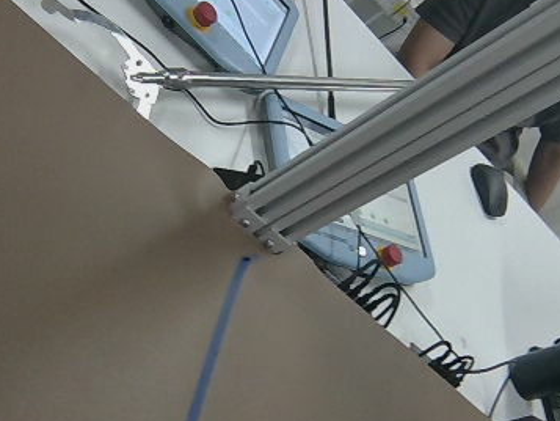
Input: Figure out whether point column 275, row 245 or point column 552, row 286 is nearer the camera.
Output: point column 275, row 245
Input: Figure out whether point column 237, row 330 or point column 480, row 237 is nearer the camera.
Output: point column 237, row 330
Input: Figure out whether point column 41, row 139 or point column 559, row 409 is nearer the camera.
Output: point column 41, row 139
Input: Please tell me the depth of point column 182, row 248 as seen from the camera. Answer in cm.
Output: 61.4
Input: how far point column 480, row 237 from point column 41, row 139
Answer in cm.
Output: 90.8
